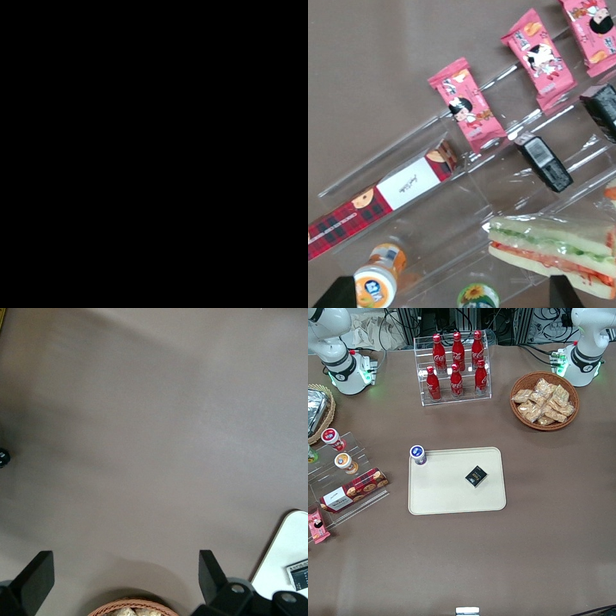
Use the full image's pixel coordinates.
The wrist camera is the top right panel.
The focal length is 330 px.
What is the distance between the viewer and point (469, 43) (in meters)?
0.504

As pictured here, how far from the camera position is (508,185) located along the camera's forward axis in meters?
0.529

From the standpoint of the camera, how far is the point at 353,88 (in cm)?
52.7

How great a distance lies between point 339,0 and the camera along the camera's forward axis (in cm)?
50.8

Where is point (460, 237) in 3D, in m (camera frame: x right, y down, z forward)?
(-0.003, 0.138, 0.547)

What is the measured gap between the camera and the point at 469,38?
19.81 inches

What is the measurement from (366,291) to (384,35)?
0.363 metres

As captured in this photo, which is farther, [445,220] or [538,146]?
[445,220]

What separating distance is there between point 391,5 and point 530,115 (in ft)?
0.871

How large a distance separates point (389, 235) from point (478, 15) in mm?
376

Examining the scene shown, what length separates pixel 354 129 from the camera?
0.536m

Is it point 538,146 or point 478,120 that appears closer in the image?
point 538,146

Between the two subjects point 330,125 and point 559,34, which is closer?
point 559,34

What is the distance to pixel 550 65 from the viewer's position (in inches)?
17.10

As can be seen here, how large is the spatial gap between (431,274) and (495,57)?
0.369 metres

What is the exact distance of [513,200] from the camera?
532mm

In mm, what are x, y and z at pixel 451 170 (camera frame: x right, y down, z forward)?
(-14, 22, 434)
